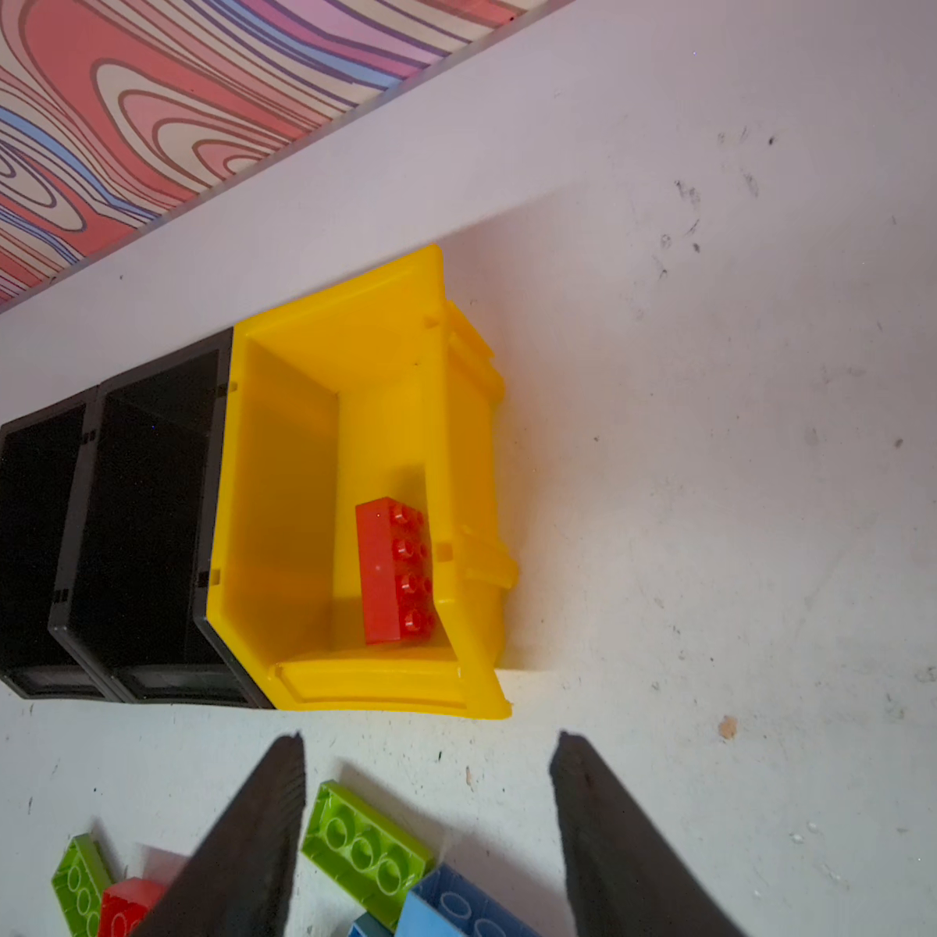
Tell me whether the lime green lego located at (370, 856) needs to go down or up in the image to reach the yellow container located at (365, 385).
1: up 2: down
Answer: 1: up
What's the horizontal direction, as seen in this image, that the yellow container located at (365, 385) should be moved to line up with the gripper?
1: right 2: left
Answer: 1: right
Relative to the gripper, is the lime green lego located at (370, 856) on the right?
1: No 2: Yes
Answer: 1: No
